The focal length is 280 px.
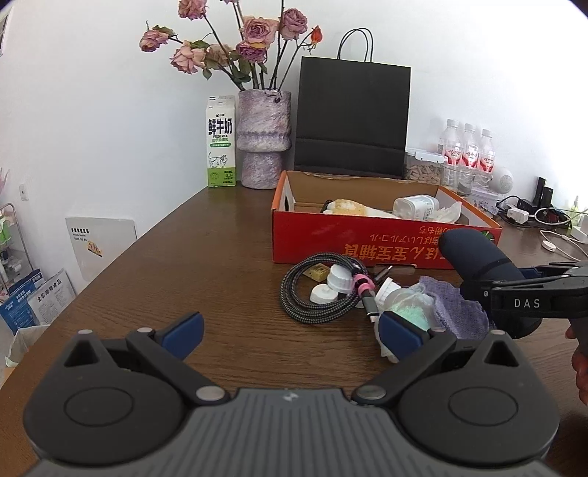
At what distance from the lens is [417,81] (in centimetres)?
57.9

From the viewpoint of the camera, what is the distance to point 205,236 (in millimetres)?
413

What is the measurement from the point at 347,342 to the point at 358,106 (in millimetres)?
513

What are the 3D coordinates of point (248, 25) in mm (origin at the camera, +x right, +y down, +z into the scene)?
(-81, -421, 393)

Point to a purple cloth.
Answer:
(456, 308)

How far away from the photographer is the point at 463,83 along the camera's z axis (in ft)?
1.81

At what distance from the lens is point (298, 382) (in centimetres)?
19.2

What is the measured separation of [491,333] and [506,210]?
77.6cm

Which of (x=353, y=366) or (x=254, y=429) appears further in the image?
(x=353, y=366)

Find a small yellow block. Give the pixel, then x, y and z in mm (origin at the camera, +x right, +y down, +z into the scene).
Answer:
(318,272), at (30, 30, 311)

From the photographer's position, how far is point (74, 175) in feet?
2.62

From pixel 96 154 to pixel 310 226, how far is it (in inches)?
35.02

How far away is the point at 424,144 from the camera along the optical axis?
654mm

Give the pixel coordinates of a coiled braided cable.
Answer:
[292,302]

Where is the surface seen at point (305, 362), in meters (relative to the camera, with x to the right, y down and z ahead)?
(0.011, 0.095, 0.210)

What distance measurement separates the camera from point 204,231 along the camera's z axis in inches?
16.84

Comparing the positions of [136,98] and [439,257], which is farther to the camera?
[136,98]

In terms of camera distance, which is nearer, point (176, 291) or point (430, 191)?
point (176, 291)

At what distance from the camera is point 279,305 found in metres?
0.28

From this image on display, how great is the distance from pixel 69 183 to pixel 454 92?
4.505ft
